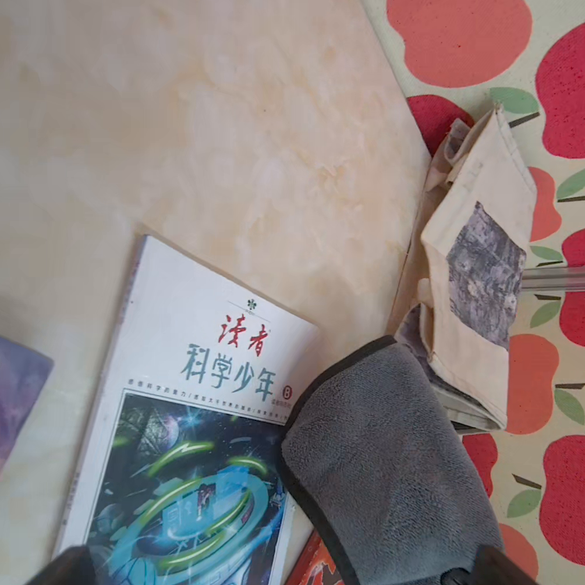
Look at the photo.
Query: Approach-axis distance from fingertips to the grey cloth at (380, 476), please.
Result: 12.6 centimeters
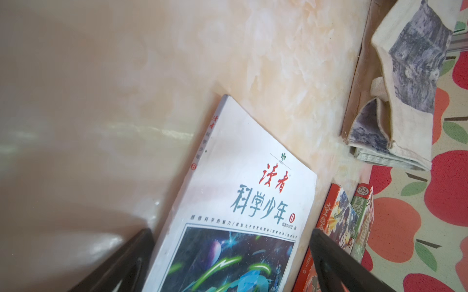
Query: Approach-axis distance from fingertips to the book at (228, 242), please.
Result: 2.5 centimeters
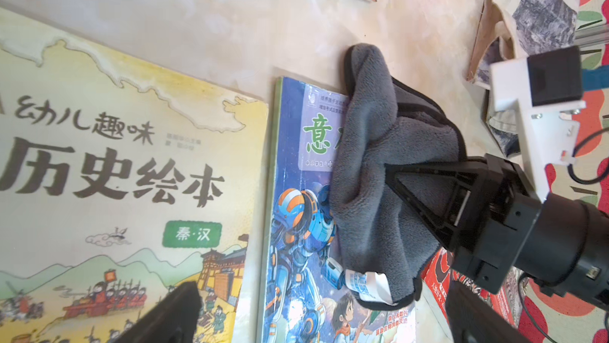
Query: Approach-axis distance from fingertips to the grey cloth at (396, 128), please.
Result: 13.5 centimeters
